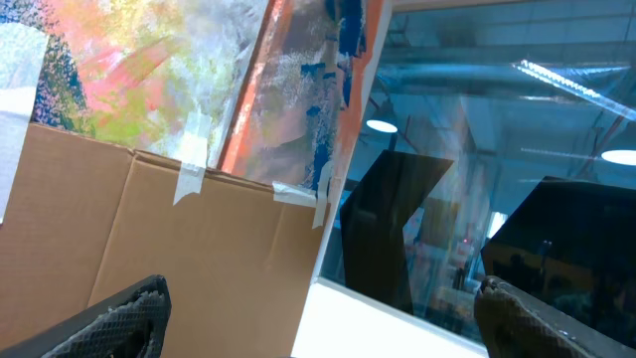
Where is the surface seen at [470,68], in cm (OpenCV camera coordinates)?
(40.9, -30.4, 87.4)

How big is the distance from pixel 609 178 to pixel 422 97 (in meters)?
0.471

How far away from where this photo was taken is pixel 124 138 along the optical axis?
1.550 feet

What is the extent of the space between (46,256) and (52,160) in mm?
125

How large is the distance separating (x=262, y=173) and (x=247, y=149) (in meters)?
0.072

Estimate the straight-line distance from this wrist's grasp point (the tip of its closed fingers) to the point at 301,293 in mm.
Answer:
884

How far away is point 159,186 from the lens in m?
0.522

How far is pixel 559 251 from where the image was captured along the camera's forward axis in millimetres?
722

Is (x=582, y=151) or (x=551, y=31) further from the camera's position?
(x=551, y=31)

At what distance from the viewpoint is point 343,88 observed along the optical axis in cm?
91.9

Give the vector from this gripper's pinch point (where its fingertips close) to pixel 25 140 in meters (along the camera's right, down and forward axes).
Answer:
(-0.350, -0.080, 0.284)

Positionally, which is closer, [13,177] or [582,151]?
[13,177]

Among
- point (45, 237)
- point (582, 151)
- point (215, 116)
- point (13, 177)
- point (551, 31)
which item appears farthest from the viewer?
point (551, 31)

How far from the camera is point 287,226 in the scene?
32.21 inches

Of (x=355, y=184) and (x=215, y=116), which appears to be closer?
(x=215, y=116)

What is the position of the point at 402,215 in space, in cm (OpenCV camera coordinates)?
(23.2, 10.0, 90.8)

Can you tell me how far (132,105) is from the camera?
18.70 inches

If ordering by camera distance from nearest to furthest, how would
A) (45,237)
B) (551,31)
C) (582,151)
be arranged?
(45,237) < (582,151) < (551,31)

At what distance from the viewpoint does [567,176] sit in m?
0.735

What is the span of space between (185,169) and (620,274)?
35.16 inches

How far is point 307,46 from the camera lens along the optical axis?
76.3 centimetres

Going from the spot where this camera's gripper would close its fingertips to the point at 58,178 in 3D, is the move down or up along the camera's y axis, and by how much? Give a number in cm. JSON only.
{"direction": "up", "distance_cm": 3.5}

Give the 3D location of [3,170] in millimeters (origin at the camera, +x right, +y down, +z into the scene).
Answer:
(-366, -11, 369)

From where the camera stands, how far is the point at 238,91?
0.629 m

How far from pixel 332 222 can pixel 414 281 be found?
0.293 meters

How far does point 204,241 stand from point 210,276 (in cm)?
8.1

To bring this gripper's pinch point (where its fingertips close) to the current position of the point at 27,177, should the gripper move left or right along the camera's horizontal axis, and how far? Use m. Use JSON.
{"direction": "left", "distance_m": 0.353}
